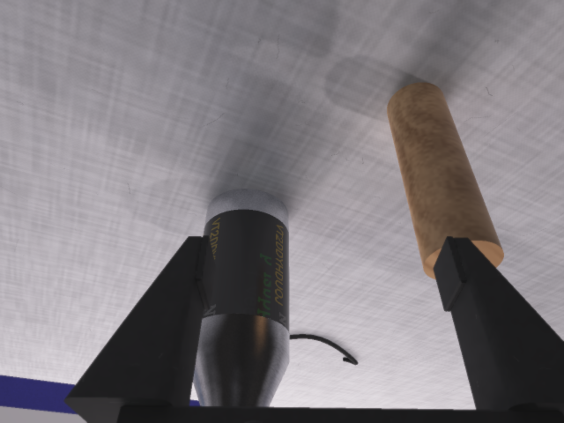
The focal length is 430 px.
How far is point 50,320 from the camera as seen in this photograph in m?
0.375

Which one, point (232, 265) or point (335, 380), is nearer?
point (232, 265)

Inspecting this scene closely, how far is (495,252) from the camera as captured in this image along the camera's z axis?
139 mm

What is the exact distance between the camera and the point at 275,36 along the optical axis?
0.171 m

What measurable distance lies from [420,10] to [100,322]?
348 mm

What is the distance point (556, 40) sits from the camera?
17.1cm

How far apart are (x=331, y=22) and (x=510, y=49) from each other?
0.074 m

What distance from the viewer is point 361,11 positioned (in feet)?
0.533

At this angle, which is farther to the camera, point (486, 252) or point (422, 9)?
point (422, 9)

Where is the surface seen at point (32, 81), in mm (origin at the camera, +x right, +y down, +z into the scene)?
(-109, -57, 187)

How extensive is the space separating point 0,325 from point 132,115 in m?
0.297

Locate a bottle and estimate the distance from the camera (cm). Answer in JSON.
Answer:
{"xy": [245, 301], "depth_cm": 19.7}

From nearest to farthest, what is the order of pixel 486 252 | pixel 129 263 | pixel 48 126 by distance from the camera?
pixel 486 252 → pixel 48 126 → pixel 129 263

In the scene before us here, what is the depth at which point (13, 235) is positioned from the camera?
0.277 meters

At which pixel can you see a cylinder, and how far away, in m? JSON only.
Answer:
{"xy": [438, 175], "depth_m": 0.153}

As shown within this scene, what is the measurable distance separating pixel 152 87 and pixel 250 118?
45 mm

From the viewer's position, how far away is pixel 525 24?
0.546 feet

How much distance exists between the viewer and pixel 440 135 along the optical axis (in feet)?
0.541

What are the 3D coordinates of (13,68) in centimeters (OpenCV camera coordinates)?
(-11.4, -6.1, 18.2)
